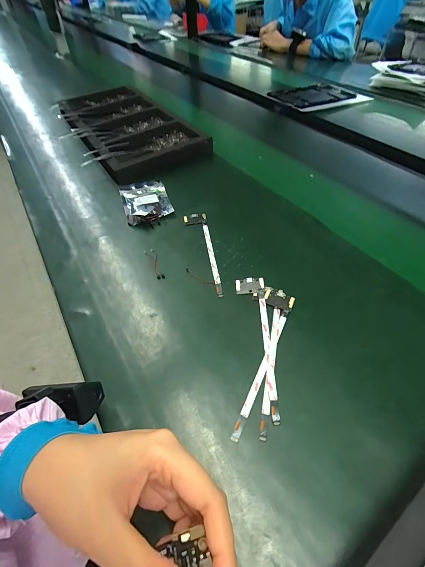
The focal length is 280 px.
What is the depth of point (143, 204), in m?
0.502
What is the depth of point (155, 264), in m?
0.403
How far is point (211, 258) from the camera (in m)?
0.414
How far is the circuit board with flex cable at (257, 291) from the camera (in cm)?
31.5
